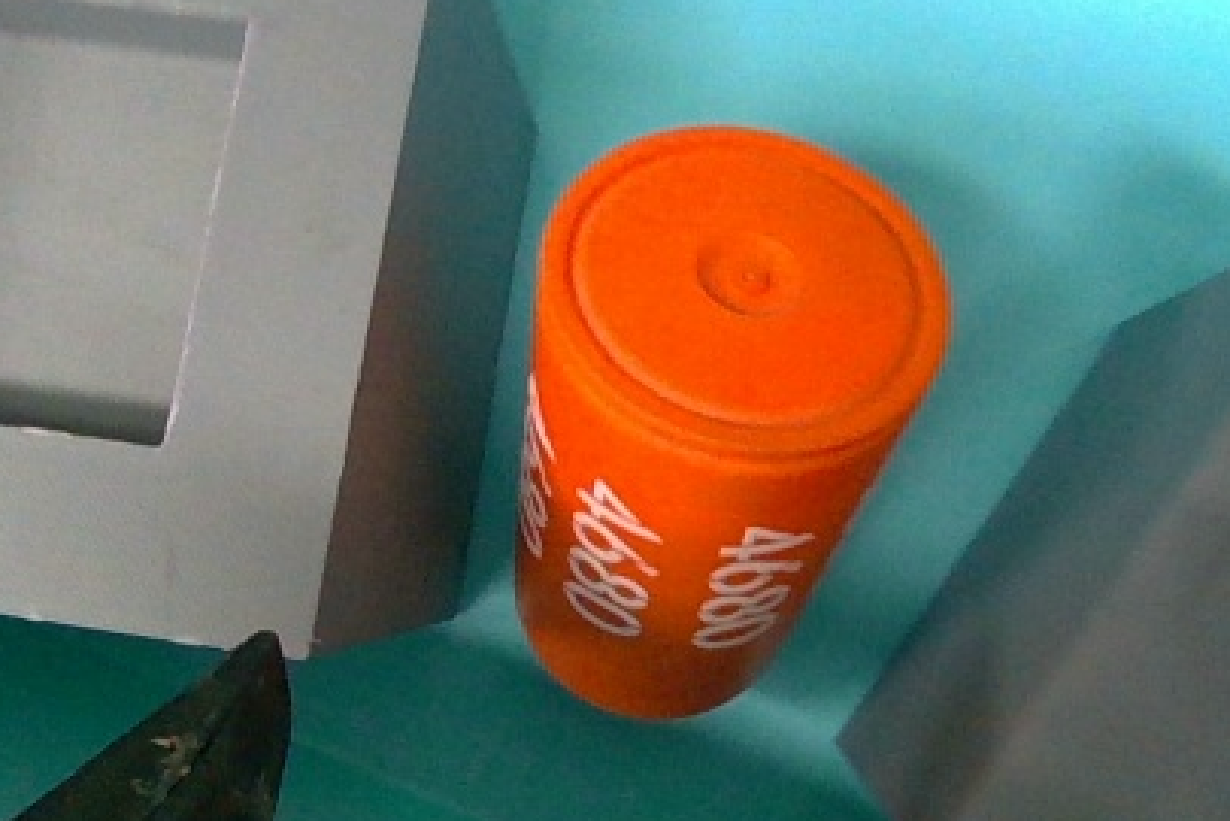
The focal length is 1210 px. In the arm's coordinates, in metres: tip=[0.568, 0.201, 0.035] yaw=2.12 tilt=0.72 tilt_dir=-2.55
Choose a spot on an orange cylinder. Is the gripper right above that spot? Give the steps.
Orange cylinder: pixel (743, 301)
Where the gripper would land: (738, 655)
Error right in the picture ≈ -0.001 m
Error up in the picture ≈ 0.033 m
Picture right, in the arm's axes = (cos(yaw), sin(yaw)) = (cos(2.12), sin(2.12)) = (-0.522, 0.853)
Picture up, in the arm's axes = (-sin(yaw), cos(yaw)) = (-0.853, -0.522)
Move = error right · picture right + error up · picture up = -0.001 · (-0.522, 0.853) + 0.033 · (-0.853, -0.522) = (-0.028, -0.018) m
Target = tip + move = (0.568, 0.201) + (-0.028, -0.018) = (0.540, 0.183) m
Distance to move = √((-0.028)² + (-0.018)²) = 0.033 m
Lined up (within 0.02 m)? 0.033 ≥ 0.02, so no
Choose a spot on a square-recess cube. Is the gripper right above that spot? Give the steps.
Square-recess cube: pixel (110, 159)
Where the gripper would land: (738, 655)
Error right in the picture ≈ -0.075 m
Error up in the picture ≈ 0.057 m
Picture right, in the arm's axes = (cos(yaw), sin(yaw)) = (cos(2.12), sin(2.12)) = (-0.522, 0.853)
Picture up, in the arm's axes = (-sin(yaw), cos(yaw)) = (-0.853, -0.522)
Move = error right · picture right + error up · picture up = -0.075 · (-0.522, 0.853) + 0.057 · (-0.853, -0.522) = (-0.009, -0.094) m
Target = tip + move = (0.568, 0.201) + (-0.009, -0.094) = (0.559, 0.107) m
Distance to move = √((-0.009)² + (-0.094)²) = 0.094 m
Lined up (within 0.02 m)? 0.094 ≥ 0.02, so no
